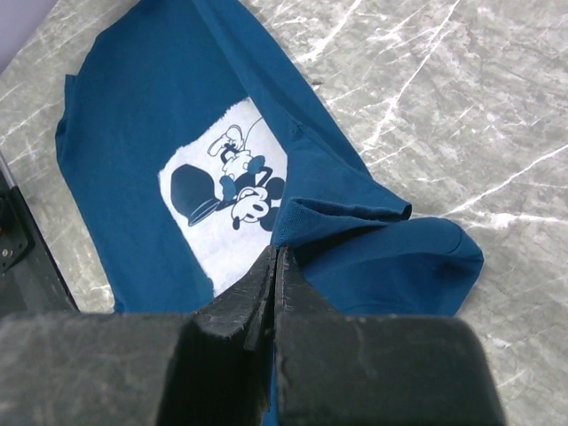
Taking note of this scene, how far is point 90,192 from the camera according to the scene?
482mm

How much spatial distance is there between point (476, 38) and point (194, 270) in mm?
382

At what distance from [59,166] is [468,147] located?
1.770ft

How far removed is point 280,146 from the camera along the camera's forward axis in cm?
38.9

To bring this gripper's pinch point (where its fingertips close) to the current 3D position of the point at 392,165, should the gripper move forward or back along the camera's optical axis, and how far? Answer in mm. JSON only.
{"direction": "forward", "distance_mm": 197}

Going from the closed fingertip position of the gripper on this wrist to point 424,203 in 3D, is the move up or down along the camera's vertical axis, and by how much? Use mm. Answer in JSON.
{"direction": "up", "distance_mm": 26}

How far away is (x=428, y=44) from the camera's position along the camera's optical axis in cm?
35.5

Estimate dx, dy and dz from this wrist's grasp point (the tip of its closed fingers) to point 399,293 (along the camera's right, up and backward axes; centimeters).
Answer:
(10.3, -5.5, -16.2)

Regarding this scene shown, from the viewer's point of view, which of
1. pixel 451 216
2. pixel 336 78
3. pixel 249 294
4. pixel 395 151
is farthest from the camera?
pixel 336 78

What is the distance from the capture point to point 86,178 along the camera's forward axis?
489mm

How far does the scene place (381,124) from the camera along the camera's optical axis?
35.8cm

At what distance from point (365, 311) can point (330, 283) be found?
0.134 ft

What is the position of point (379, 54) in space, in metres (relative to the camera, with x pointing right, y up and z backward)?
(0.095, 0.168, -0.372)

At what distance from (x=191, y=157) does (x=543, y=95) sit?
37.3 cm

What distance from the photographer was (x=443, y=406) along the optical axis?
29mm

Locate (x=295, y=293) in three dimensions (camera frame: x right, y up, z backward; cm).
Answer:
(0.1, -2.2, -9.2)

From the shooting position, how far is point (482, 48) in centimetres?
33.6

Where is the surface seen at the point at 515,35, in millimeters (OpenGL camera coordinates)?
(213, 167, -327)

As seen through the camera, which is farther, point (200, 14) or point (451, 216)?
point (200, 14)

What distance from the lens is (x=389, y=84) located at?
36.2 cm

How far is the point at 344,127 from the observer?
0.371m

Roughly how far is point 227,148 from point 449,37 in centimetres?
26.4

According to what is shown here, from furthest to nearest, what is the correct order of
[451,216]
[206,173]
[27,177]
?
[27,177] → [206,173] → [451,216]

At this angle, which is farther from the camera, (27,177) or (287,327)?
(27,177)

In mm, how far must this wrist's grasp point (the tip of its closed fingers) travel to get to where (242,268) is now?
238

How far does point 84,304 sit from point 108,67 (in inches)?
13.46

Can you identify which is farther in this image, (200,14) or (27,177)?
(27,177)
